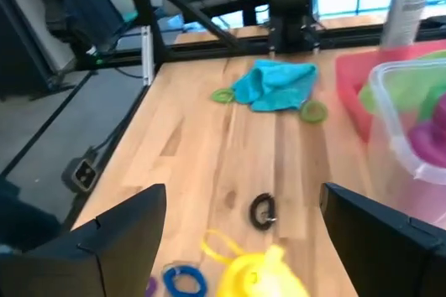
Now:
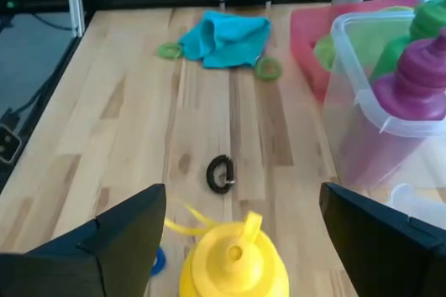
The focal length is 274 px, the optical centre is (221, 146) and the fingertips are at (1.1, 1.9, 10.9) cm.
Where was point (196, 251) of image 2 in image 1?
[225, 275]
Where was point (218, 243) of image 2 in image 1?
[243, 269]
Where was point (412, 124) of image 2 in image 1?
out of view
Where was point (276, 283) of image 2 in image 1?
out of view
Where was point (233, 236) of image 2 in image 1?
[256, 263]
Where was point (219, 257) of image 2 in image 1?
[242, 281]
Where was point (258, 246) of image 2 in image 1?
[275, 273]
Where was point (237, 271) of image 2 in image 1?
[255, 294]
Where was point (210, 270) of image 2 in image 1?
[234, 292]
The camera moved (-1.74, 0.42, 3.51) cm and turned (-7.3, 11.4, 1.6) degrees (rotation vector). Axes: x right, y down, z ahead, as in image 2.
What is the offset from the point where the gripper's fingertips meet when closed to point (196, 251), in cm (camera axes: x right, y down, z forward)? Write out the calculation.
Same point in image 1: (225, 275)
Lens distortion: small
With the camera's turn undone = (225, 275) rotated by (7.3, -11.4, -1.6) degrees = (174, 237)
Parallax in x = 174 - 196 = -22 px
Pixels from centre = 174 - 221 = -47 px
Depth = (focal length * move right - pixels from centre * move ahead) / parallax = (274 * (-1.74) - (-47) * 3.51) / (-22) = (-476.76 - (-164.97)) / (-22) = -311.79 / (-22) = 14.2 cm
Right of the camera = (x - centre x) * depth / focal length = (196 - 221) * 14.2 / 274 = -1.3 cm
Down from the camera = (y - centre y) * depth / focal length = (251 - 146) * 14.2 / 274 = 5.4 cm
Offset = (right, down, depth) - fingertips = (-1.3, 5.4, 14.2) - (1.1, 1.9, 10.9) = (-2.4, 3.5, 3.3) cm
Between the fingers? no
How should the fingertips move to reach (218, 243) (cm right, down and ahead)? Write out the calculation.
Same point in image 1: (243, 269)
Lens distortion: small
With the camera's turn undone = (243, 269) rotated by (7.3, -11.4, -1.6) degrees = (191, 229)
Parallax in x = 191 - 218 = -27 px
Pixels from centre = 191 - 221 = -30 px
Depth = (focal length * move right - pixels from centre * move ahead) / parallax = (274 * (-1.74) - (-30) * 3.51) / (-27) = (-476.76 - (-105.3)) / (-27) = -371.46 / (-27) = 13.8 cm
Right of the camera = (x - centre x) * depth / focal length = (218 - 221) * 13.8 / 274 = -0.2 cm
Down from the camera = (y - centre y) * depth / focal length = (243 - 146) * 13.8 / 274 = 4.9 cm
Offset = (right, down, depth) - fingertips = (-0.2, 4.9, 13.8) - (1.1, 1.9, 10.9) = (-1.3, 3.0, 2.9) cm
Between the fingers? no
